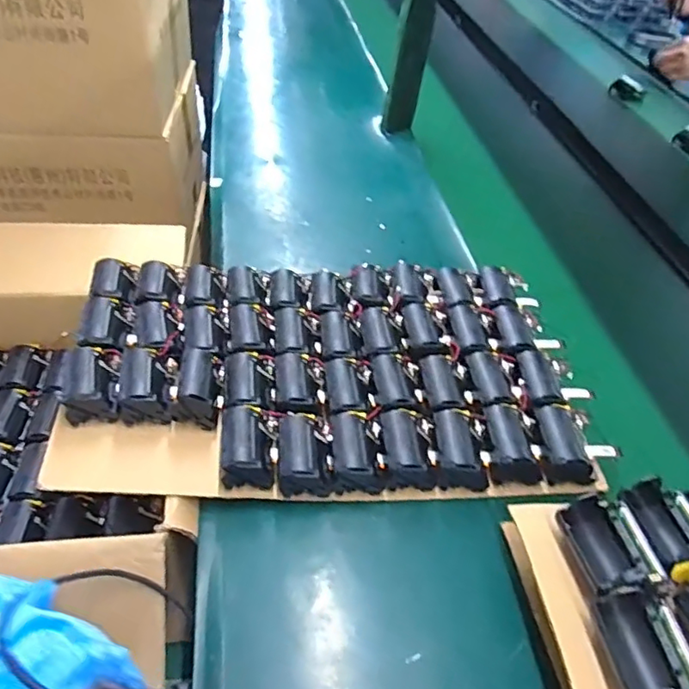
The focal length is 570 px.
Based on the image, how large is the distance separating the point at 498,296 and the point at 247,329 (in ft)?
0.976

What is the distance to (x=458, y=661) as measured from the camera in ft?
1.498

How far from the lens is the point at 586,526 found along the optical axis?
46.3 centimetres

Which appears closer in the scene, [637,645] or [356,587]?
[637,645]

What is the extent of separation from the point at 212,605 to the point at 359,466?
16.5cm

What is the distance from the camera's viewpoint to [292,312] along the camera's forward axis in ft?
2.034

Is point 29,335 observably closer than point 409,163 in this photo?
Yes

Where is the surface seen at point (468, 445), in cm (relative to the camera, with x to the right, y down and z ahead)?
(10.9, 9.1, 52.3)

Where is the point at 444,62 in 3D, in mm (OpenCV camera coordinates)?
(262, -764, 1557)

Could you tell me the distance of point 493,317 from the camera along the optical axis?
26.32 inches

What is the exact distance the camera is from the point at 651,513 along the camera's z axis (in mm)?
475

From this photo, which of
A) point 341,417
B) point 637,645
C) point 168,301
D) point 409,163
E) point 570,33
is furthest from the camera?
point 570,33

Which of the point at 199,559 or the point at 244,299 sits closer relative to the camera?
the point at 199,559

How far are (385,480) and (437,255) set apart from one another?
1.241 ft

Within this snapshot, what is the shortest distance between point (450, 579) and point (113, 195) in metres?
0.812

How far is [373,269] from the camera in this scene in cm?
68.9

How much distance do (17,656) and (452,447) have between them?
0.369m

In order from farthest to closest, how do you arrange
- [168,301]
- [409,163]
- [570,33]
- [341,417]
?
[570,33] → [409,163] → [168,301] → [341,417]

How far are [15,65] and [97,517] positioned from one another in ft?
2.172

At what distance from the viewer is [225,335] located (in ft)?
1.953

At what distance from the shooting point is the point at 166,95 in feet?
2.892

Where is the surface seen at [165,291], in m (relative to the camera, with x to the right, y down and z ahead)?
(-0.202, -0.060, 0.615)

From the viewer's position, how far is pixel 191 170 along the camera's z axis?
1.075 metres
